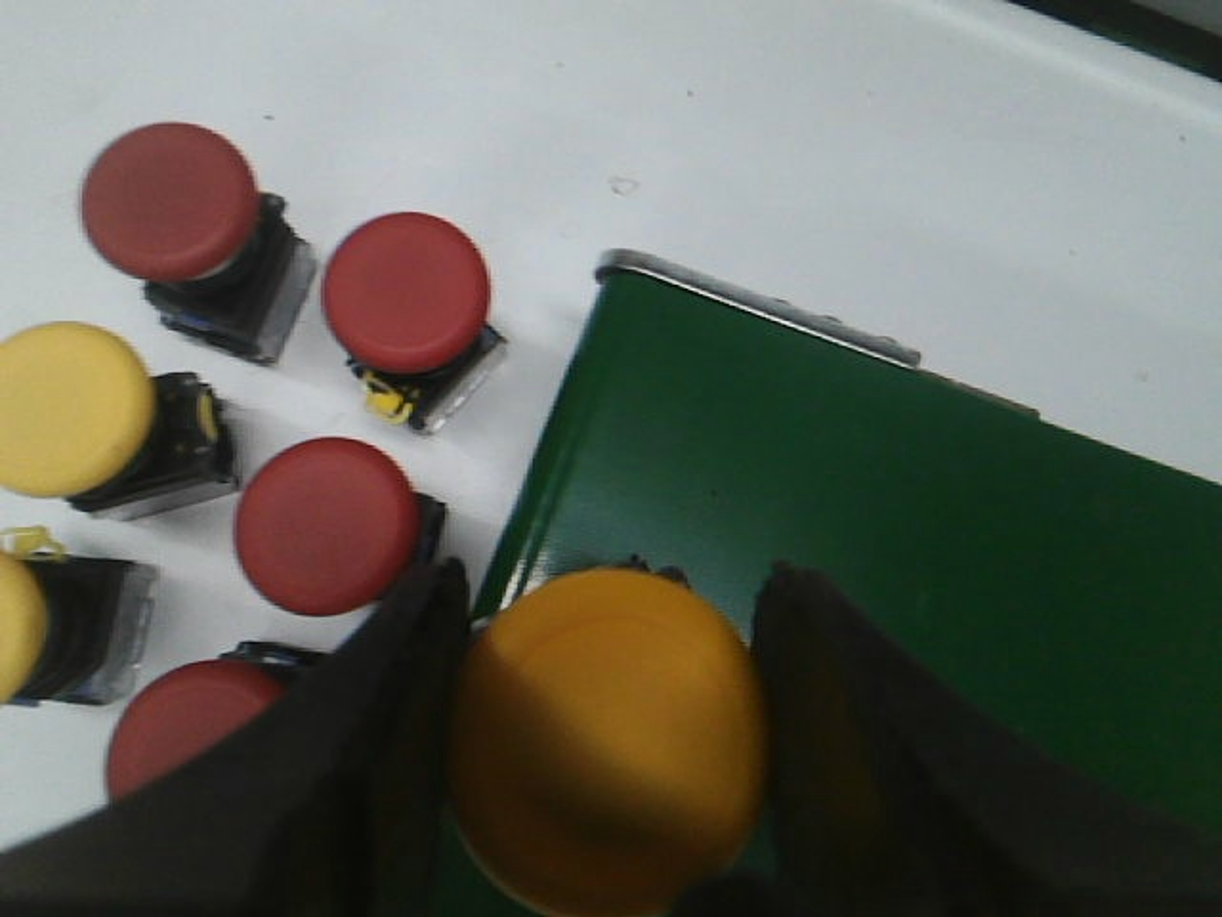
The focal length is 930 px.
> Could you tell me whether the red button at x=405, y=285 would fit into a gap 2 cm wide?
no
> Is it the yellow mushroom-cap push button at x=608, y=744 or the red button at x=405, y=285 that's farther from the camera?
the red button
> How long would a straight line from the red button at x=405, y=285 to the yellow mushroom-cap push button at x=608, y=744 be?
13.5 cm
